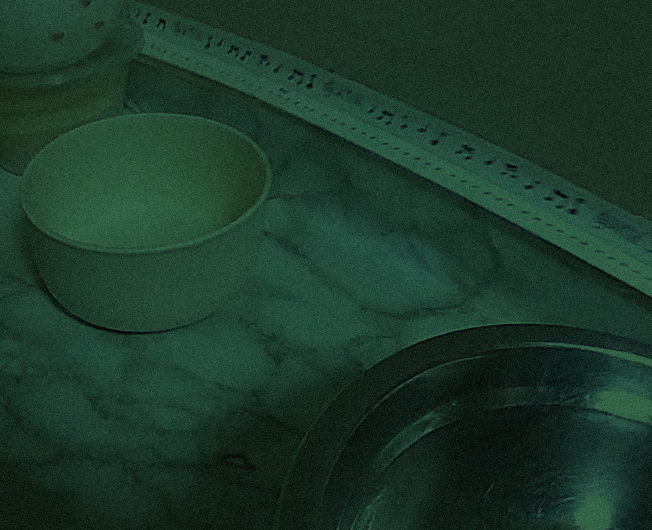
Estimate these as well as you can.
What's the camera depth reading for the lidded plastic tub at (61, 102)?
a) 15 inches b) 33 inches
a)
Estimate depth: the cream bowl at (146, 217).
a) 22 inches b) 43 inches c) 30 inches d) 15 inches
d)
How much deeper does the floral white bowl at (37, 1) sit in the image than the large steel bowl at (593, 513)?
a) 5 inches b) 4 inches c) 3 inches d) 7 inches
a)
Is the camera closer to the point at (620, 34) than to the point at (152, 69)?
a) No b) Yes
b)
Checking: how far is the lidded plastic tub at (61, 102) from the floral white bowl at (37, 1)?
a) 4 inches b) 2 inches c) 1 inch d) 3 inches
d)
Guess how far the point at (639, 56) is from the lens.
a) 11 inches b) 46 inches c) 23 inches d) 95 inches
a)
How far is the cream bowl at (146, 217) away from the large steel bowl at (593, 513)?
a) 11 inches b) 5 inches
a)
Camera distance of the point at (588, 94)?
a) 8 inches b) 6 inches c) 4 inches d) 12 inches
d)
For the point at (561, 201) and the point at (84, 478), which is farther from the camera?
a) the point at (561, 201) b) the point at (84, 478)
a)
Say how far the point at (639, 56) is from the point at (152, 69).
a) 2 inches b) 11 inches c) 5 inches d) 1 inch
b)
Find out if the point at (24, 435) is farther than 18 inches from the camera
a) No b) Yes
a)
